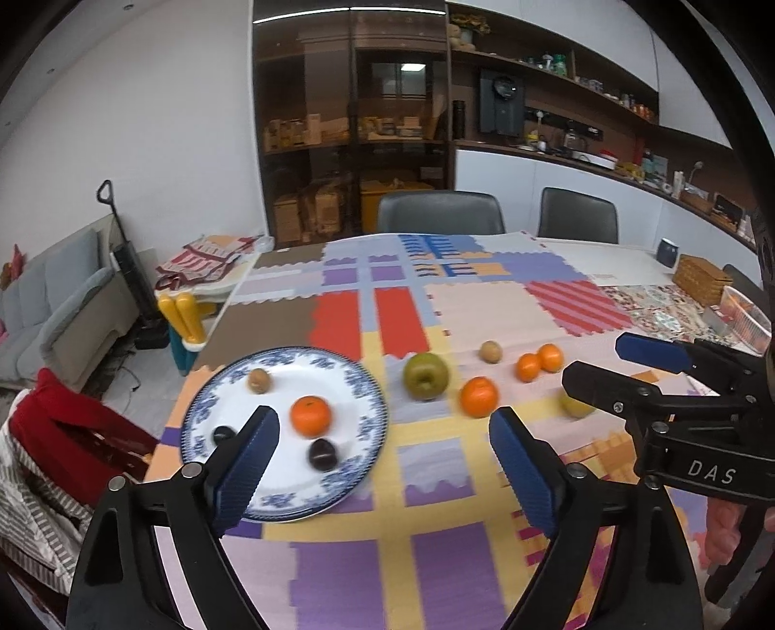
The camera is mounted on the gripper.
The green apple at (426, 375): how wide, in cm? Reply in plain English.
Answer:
From the image, the width of the green apple at (426, 375) is estimated at 4.5 cm.
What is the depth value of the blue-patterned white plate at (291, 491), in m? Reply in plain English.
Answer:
Measured from the camera, the blue-patterned white plate at (291, 491) is 0.214 m away.
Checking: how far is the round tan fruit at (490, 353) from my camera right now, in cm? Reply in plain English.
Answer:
The range from the camera to the round tan fruit at (490, 353) is 33.8 cm.
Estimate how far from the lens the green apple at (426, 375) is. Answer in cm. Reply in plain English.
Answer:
The depth of the green apple at (426, 375) is 28.4 cm.
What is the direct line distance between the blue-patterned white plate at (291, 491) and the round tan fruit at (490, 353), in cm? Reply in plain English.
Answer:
The distance from the blue-patterned white plate at (291, 491) to the round tan fruit at (490, 353) is 26.1 cm.
